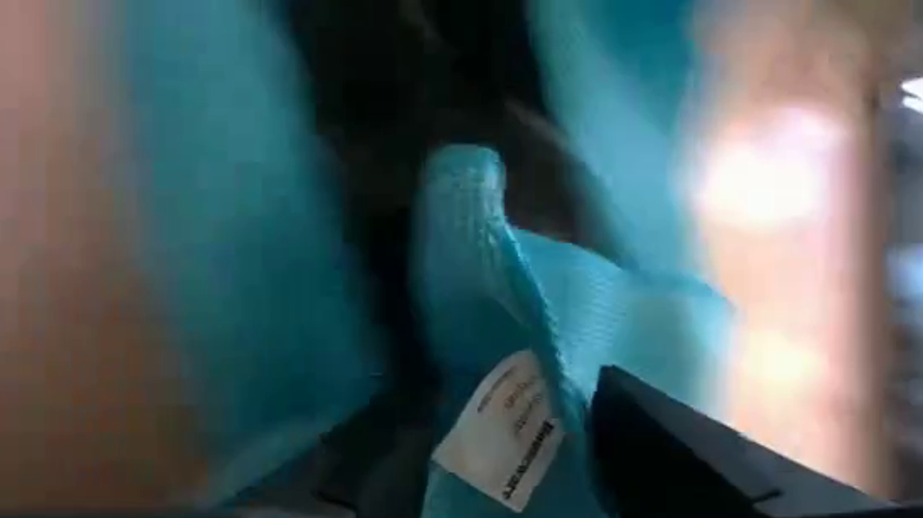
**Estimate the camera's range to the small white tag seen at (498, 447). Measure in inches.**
3.8 inches

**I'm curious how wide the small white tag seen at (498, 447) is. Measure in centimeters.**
1.9 centimeters

